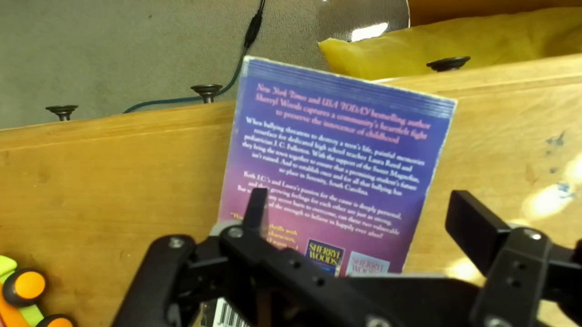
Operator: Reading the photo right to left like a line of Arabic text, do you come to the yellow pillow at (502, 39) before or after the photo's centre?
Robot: before
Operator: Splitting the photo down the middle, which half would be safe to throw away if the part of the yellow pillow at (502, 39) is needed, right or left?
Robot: left
